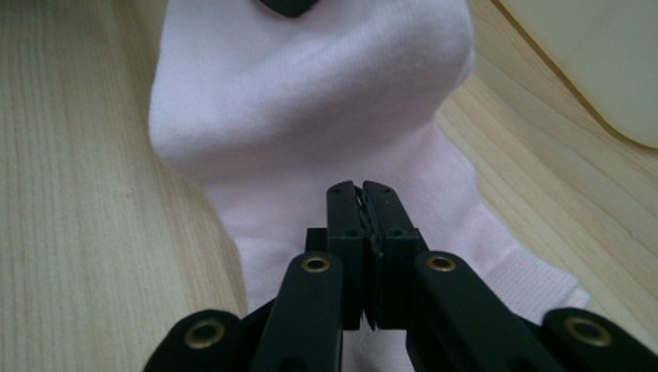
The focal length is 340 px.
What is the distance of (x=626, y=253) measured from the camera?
0.120 meters

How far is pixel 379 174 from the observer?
114 millimetres

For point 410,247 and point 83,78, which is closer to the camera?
point 410,247

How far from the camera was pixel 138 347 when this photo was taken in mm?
94

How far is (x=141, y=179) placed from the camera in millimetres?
119

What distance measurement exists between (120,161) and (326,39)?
0.087 metres

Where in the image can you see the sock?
(311,93)

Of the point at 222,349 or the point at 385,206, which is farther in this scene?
the point at 385,206

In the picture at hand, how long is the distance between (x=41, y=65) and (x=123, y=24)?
0.039m

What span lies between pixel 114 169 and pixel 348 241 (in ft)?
0.320

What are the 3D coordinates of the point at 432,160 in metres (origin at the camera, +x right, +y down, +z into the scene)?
(0.037, -0.009, 0.122)

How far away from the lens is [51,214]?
11.0 centimetres

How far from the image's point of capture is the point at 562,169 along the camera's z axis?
0.136m

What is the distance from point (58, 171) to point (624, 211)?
20.9cm

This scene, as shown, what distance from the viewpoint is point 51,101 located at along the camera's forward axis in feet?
0.433

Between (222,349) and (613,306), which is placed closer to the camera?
(222,349)

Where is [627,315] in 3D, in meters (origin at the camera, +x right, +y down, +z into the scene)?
(0.097, 0.042, 0.109)

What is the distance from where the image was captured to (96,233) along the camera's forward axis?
10.8 centimetres
